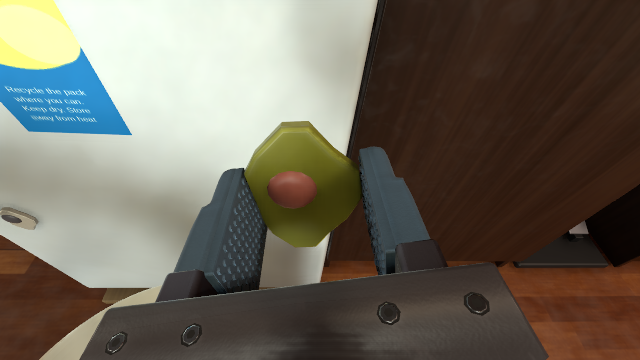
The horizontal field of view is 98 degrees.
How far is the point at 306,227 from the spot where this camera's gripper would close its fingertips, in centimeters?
2.0

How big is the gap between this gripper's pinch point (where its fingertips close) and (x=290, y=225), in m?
0.021

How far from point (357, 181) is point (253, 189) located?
45 millimetres

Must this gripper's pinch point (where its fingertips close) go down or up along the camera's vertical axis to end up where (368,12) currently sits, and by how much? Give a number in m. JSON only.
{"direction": "up", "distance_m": 0.129}

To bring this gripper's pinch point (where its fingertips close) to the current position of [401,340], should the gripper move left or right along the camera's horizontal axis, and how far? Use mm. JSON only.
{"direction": "right", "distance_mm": 21}

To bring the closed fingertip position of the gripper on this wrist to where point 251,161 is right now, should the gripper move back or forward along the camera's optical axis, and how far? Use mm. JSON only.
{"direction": "back", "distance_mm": 19}

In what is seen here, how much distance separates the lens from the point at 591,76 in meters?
0.317

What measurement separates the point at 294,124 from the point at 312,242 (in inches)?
2.69

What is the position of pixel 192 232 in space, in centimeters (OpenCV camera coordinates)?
(-4.3, 1.8, 9.5)

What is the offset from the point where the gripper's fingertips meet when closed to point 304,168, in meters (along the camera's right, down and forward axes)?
(-0.001, -0.009, -0.017)

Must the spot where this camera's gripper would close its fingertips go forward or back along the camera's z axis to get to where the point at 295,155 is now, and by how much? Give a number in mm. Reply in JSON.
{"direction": "back", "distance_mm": 21}

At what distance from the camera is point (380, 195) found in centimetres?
9.4

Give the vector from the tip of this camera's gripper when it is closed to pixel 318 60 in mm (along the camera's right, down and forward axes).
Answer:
(4, -105, 102)

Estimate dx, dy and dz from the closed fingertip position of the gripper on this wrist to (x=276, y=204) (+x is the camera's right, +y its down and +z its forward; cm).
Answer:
(-1.5, 0.7, -0.4)

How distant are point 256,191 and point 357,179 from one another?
44mm

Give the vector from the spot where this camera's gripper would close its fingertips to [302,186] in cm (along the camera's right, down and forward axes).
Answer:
(-0.2, -0.2, -1.4)

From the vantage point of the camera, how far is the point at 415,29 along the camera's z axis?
0.272 metres

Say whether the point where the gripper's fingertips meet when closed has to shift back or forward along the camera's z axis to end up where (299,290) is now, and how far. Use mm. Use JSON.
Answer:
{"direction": "back", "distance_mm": 66}

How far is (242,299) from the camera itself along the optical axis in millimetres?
66

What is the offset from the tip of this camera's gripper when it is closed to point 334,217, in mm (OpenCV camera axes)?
(12, 13, 3)
